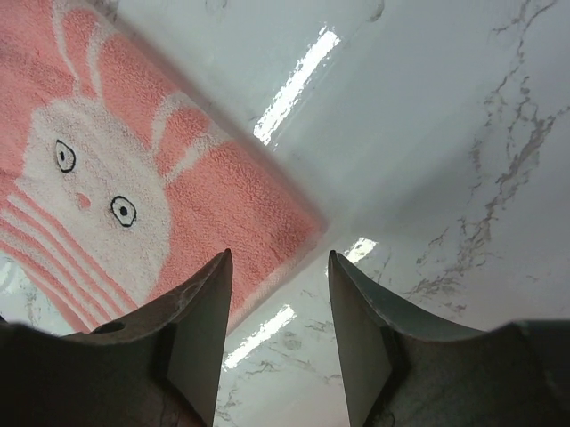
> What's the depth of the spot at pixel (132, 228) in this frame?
22.0 centimeters.
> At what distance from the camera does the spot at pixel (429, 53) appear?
12.9 centimeters.
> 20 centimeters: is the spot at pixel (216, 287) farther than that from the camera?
No.
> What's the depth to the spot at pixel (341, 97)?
14.7 centimeters.
